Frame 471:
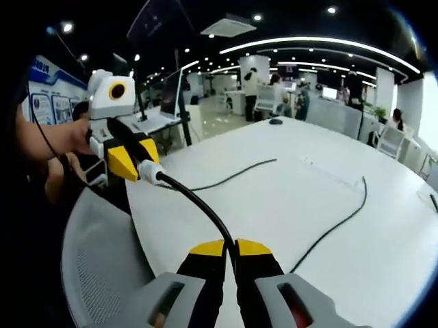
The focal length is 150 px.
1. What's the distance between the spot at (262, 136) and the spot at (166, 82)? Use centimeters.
64.7 centimeters
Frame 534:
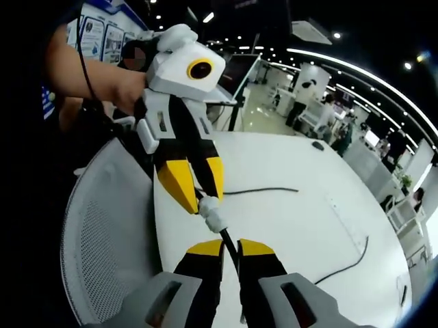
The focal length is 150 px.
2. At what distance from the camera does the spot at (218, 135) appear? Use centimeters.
62.1 centimeters
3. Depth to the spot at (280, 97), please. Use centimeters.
369.6 centimeters
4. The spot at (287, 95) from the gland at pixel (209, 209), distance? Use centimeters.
427.5 centimeters
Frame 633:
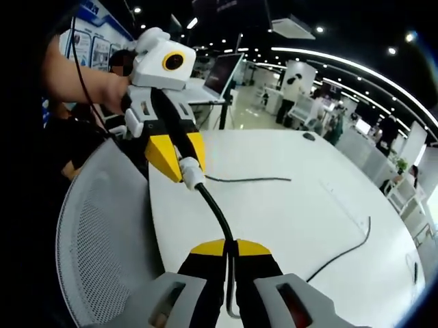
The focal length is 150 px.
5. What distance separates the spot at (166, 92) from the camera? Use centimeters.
15.5 centimeters
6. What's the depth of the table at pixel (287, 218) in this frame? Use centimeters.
33.9 centimeters
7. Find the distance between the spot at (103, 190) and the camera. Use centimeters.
19.4 centimeters
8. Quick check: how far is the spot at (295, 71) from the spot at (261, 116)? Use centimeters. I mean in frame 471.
150.2 centimeters
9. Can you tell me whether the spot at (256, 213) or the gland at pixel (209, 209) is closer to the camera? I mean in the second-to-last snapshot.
The gland at pixel (209, 209)
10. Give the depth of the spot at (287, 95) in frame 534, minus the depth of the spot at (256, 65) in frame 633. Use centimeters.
-110.7 centimeters
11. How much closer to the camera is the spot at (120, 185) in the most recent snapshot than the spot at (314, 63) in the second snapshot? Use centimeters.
325.6 centimeters
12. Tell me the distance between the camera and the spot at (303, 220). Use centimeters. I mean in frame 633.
34.0 centimeters
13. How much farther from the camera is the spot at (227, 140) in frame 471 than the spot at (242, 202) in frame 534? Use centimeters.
34.5 centimeters
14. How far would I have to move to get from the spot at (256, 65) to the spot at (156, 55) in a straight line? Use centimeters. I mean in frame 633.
608.3 centimeters
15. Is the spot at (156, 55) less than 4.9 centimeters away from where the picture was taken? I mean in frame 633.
No
